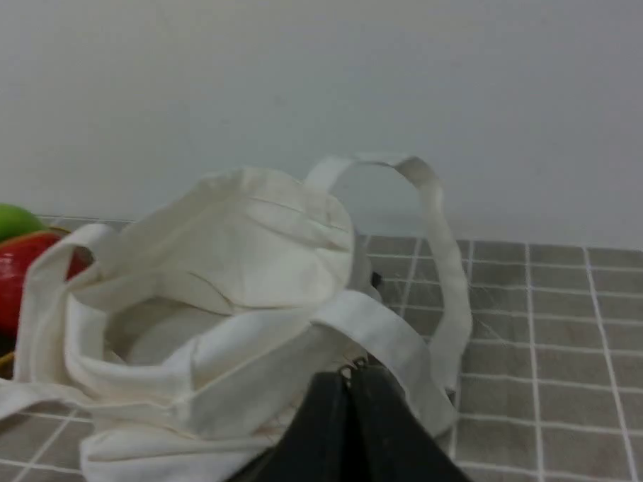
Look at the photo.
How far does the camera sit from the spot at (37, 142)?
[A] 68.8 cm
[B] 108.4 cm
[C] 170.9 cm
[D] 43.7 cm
A
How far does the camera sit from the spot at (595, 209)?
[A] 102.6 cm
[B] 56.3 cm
B
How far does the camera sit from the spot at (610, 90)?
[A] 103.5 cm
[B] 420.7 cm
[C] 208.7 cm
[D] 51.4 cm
D
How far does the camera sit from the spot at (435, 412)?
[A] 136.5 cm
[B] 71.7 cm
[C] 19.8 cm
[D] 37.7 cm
D
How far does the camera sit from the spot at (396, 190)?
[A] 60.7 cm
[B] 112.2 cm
A
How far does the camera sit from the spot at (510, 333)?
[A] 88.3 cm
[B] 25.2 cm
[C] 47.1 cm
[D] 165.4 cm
C
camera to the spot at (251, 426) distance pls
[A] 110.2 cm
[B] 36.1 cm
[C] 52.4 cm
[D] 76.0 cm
B
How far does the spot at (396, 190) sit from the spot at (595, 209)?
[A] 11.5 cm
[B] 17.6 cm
B
